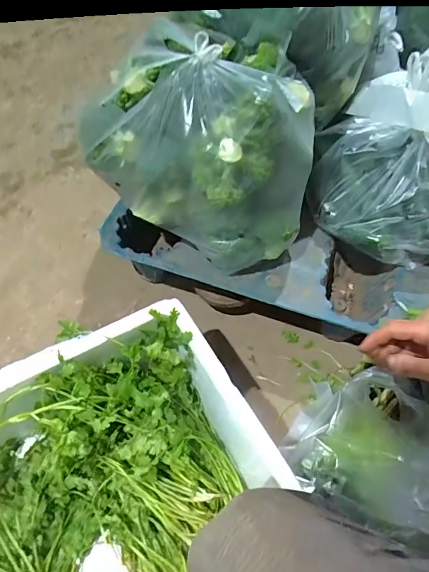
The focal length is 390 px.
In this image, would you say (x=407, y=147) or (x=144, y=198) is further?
(x=407, y=147)

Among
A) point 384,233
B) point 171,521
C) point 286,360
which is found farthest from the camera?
point 286,360

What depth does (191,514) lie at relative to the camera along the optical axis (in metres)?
0.521

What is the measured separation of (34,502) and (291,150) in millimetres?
622

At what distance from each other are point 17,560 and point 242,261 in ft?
1.723

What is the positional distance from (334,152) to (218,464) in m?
0.571

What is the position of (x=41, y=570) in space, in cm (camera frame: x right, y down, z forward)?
(-22.5, 37.1, 51.3)

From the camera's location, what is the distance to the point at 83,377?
1.709 feet

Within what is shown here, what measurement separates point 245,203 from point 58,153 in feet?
2.236

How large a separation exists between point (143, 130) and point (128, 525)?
22.11 inches

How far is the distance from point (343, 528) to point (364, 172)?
0.628 meters

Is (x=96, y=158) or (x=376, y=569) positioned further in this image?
(x=96, y=158)

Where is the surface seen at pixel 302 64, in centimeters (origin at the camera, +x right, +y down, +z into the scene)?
(15.2, -38.2, 67.8)

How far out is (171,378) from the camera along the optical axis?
599 mm

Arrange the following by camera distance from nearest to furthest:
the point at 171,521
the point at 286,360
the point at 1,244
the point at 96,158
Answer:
1. the point at 171,521
2. the point at 96,158
3. the point at 286,360
4. the point at 1,244

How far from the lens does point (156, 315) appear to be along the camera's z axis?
1.834ft

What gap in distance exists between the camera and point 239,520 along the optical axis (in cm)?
30.7

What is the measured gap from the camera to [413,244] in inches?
27.36

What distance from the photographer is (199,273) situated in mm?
709

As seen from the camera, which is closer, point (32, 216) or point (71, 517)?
point (71, 517)

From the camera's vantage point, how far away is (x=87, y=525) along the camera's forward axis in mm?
562

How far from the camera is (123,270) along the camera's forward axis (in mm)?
847

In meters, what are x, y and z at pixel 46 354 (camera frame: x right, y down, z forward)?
(-0.226, 0.093, 0.529)
